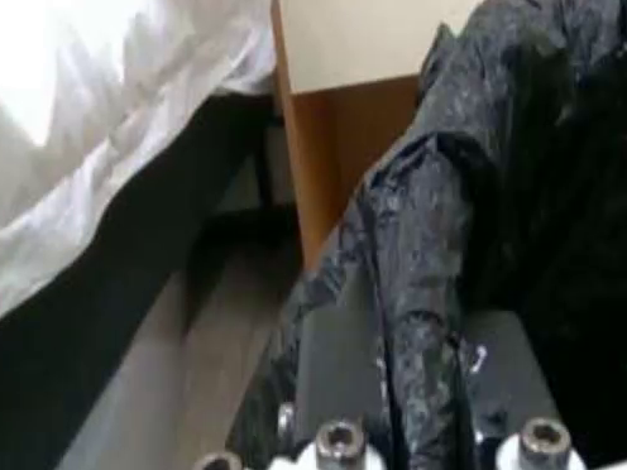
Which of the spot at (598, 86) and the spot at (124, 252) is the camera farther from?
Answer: The spot at (124, 252) sits farther back.
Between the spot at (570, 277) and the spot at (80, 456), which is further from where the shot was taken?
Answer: Looks like the spot at (80, 456).
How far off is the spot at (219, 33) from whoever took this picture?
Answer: Somewhere near 614 millimetres.
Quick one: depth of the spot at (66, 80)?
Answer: I'd estimate 387 millimetres.
